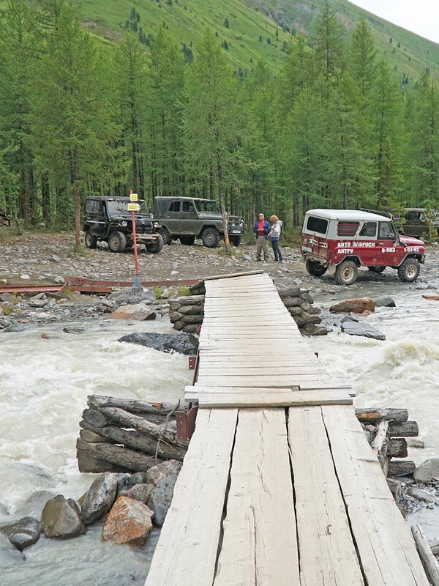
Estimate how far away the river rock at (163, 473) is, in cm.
567.2
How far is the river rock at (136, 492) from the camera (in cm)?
553.1
